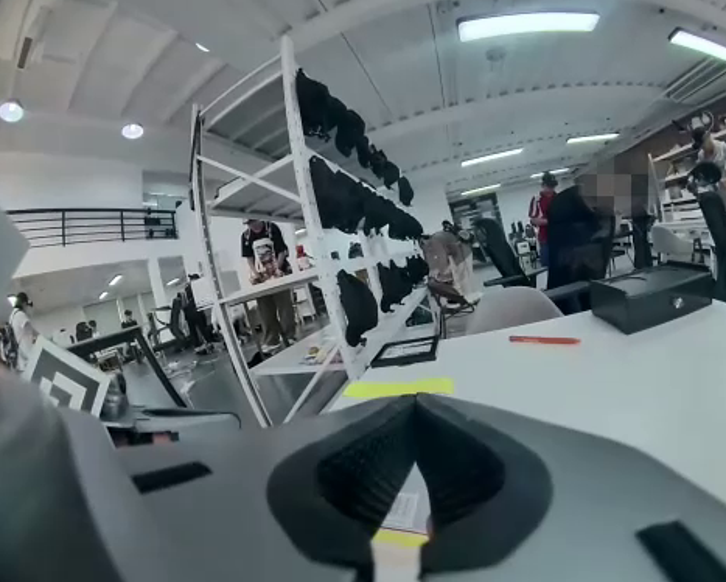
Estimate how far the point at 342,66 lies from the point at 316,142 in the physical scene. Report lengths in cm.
154
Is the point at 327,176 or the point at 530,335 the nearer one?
point at 530,335
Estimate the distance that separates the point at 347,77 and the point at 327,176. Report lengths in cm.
200
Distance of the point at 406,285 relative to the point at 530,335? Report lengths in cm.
92
